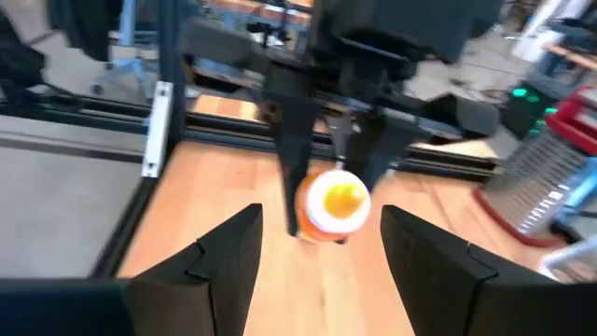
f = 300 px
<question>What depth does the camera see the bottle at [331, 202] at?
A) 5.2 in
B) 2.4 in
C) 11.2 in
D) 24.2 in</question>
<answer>A)</answer>
